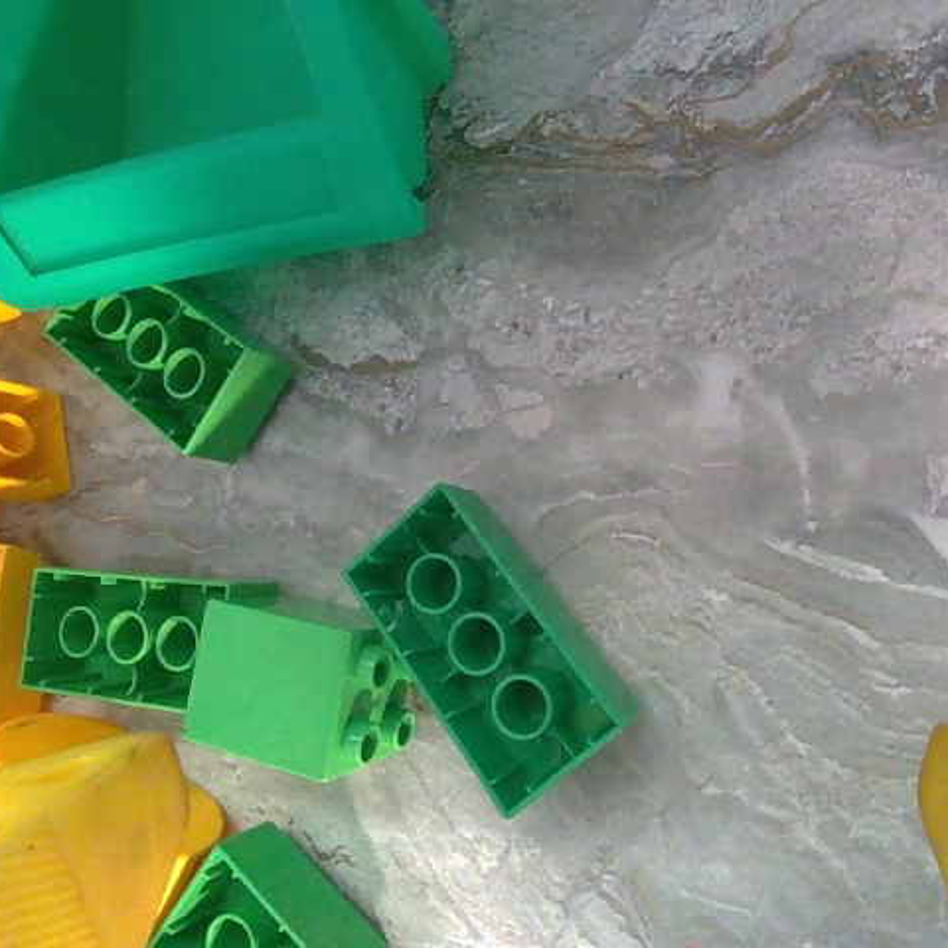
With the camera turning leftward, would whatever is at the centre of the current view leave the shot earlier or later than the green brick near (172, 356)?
earlier

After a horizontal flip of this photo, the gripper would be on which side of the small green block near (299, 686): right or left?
left

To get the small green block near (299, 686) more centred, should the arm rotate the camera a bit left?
yes

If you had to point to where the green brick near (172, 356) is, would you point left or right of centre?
left

